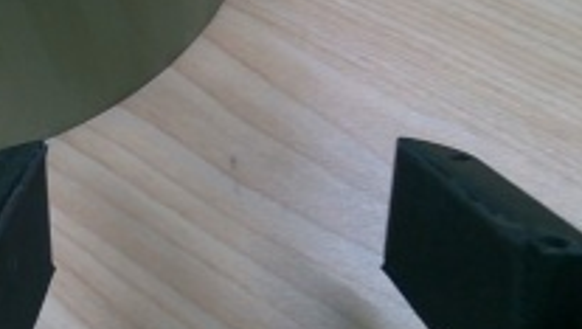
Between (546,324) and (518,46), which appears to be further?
(518,46)

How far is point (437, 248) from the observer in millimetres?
87

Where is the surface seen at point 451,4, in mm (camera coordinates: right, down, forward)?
(40, -41, 165)

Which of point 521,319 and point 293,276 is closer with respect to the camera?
point 521,319

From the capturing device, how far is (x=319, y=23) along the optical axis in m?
0.16

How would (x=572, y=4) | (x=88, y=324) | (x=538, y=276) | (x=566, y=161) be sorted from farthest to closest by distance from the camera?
1. (x=572, y=4)
2. (x=566, y=161)
3. (x=88, y=324)
4. (x=538, y=276)

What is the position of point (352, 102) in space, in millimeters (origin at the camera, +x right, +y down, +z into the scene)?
(14, -15, 149)

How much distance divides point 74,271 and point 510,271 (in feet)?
0.29

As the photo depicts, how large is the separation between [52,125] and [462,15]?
0.10m

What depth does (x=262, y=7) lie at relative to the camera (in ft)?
0.54

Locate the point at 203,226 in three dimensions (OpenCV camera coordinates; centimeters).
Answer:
(-1.9, 1.3, 13.1)

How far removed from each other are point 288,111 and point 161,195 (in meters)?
0.04

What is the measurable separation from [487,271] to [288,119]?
0.250 feet

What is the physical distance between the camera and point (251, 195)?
0.14 metres

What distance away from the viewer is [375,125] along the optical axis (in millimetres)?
146

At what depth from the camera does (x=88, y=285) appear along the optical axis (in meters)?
0.12

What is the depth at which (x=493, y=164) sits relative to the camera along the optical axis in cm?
14.2

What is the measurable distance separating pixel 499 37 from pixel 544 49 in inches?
0.40

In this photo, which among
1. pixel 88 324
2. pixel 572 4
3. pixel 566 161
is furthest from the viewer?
pixel 572 4

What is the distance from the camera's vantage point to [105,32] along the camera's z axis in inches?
4.83

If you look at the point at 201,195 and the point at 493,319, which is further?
the point at 201,195

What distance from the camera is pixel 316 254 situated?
129 mm
